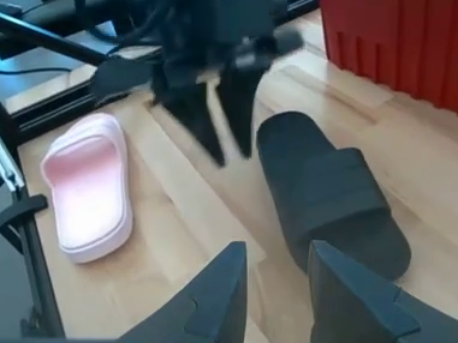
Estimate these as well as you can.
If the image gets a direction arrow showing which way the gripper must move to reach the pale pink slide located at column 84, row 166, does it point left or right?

left

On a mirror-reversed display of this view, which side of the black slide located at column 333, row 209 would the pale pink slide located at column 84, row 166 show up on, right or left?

right

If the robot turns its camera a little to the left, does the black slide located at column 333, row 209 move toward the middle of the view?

no

